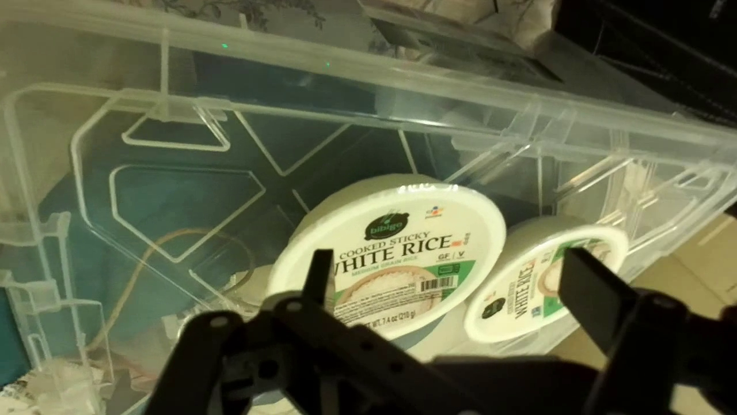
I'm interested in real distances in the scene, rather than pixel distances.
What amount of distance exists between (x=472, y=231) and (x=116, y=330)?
0.758ft

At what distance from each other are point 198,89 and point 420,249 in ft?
0.45

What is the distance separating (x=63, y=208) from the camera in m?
0.19

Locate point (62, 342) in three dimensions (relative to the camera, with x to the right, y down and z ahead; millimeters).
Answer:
(-190, 81, 261)

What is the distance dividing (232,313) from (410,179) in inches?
4.56

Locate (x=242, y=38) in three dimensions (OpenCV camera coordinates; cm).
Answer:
(-5.5, -7.3, 18.0)

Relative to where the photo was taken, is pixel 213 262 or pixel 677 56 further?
pixel 677 56

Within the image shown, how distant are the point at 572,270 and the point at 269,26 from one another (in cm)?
17.4

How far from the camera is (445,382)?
0.257 ft

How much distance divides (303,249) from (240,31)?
10.1 centimetres

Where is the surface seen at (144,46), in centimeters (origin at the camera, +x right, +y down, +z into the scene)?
(-9.0, -6.5, 16.7)

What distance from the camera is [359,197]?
0.640 ft

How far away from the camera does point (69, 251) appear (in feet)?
0.69

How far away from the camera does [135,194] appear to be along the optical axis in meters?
0.20

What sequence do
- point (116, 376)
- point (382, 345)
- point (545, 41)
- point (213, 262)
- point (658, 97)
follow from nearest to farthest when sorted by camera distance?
point (382, 345) → point (213, 262) → point (116, 376) → point (658, 97) → point (545, 41)

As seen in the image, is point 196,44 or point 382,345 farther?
point 196,44

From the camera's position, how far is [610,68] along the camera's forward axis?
429 millimetres

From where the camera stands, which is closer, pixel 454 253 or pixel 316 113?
pixel 316 113

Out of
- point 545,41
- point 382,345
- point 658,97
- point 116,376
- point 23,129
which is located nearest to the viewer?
point 382,345

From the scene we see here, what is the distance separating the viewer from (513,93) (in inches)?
9.12

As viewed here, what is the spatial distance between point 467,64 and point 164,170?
0.597ft

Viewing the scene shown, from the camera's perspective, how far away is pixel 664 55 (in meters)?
0.35

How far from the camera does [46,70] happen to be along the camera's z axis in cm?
15.9
